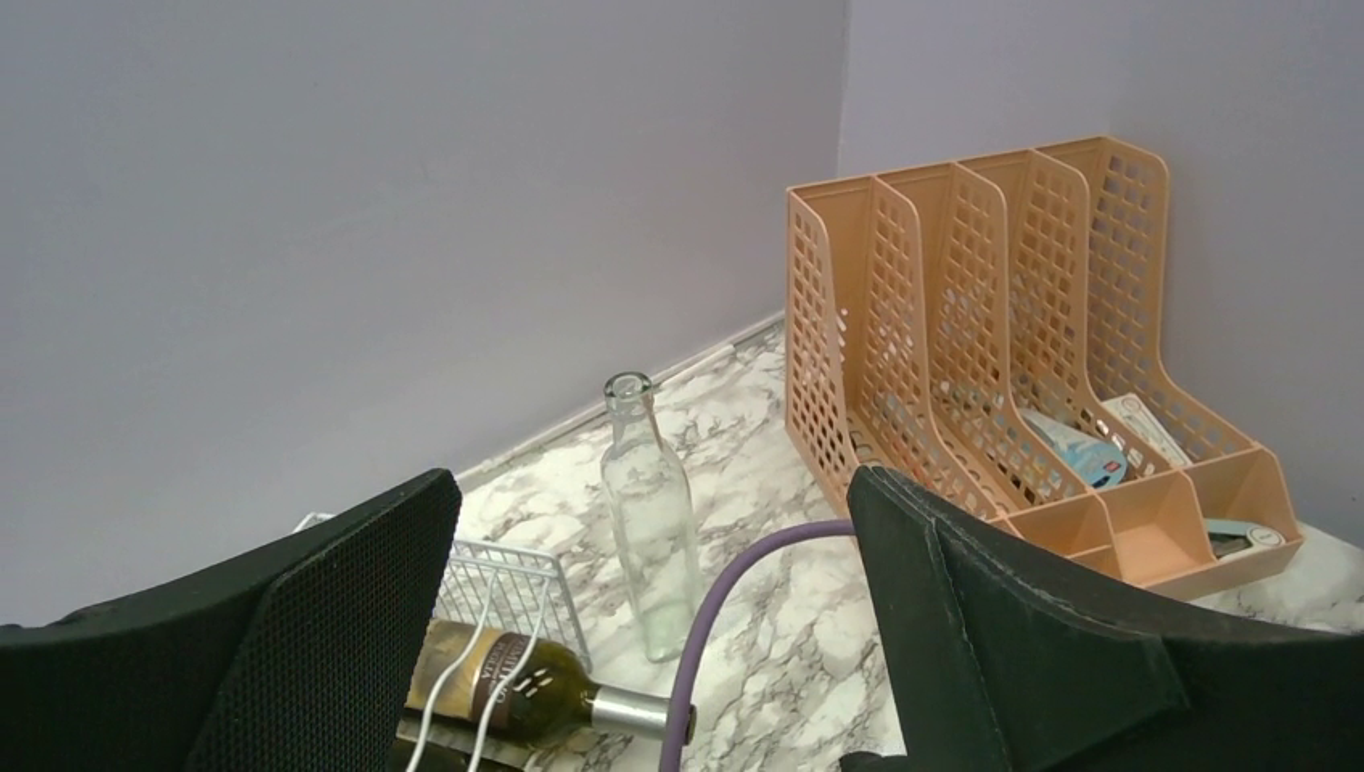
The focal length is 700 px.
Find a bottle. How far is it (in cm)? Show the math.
Position in the image: (645, 486)
Edge pixels: (613, 523), (690, 507)
Size in the image = √((690 − 613)² + (523 − 507)²) = 79 px
Real size ≈ 5.3 cm
Depth = focal length × real size / size in the image = 700 × 5.3 / 79 = 47.0 cm
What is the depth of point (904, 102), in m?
0.816
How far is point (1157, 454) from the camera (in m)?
0.585
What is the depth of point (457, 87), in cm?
58.5
